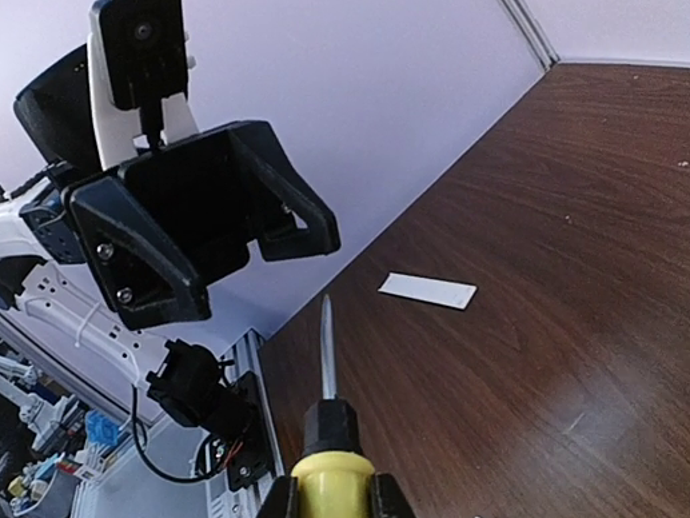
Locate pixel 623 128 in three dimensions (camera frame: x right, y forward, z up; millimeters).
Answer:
(336, 458, 154)

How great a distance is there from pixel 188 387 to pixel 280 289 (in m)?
0.26

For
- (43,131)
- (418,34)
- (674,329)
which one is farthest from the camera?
(418,34)

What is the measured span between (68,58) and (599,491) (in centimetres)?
42.2

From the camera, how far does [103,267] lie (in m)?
0.17

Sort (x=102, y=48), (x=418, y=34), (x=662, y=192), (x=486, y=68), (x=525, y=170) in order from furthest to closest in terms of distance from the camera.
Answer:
(x=486, y=68)
(x=418, y=34)
(x=525, y=170)
(x=662, y=192)
(x=102, y=48)

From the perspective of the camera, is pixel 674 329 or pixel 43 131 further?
pixel 674 329

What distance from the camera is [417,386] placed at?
43.1cm

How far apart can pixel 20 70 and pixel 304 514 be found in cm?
69.0

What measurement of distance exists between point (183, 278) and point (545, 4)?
0.76 metres

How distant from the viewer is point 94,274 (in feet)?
0.57

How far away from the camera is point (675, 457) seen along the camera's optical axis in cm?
22.0

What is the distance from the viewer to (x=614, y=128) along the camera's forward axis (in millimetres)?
471

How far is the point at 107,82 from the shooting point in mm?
156

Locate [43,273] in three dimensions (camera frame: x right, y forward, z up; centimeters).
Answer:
(-35.0, 44.6, -1.7)

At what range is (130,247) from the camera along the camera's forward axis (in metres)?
0.14

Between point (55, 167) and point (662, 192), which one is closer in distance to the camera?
point (55, 167)

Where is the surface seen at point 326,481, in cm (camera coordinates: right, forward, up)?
(-0.3, 8.4, -4.5)

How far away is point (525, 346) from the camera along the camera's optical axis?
0.37 metres

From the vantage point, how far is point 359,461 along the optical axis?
0.09m

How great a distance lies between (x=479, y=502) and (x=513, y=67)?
27.88 inches

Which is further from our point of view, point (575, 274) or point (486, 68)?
point (486, 68)

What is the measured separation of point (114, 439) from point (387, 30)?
3.053 ft
